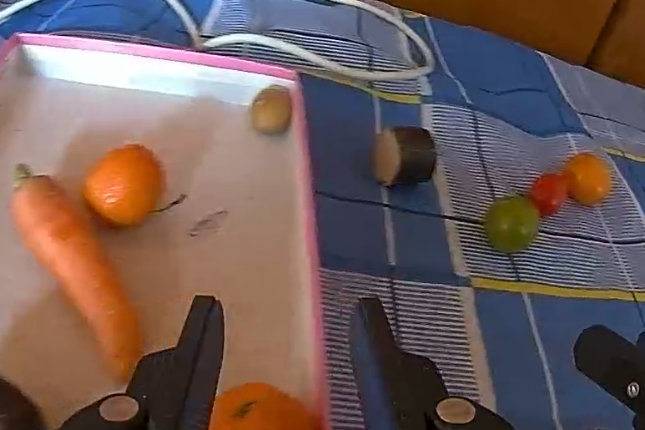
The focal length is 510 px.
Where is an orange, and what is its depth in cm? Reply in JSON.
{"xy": [123, 187], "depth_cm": 21.5}
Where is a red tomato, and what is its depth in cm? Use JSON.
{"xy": [550, 187], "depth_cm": 29.7}
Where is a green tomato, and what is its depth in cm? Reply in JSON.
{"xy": [513, 218], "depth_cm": 26.4}
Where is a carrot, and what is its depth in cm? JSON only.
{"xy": [54, 229], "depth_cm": 19.5}
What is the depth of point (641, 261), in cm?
28.7
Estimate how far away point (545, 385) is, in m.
0.211
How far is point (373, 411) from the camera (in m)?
0.087
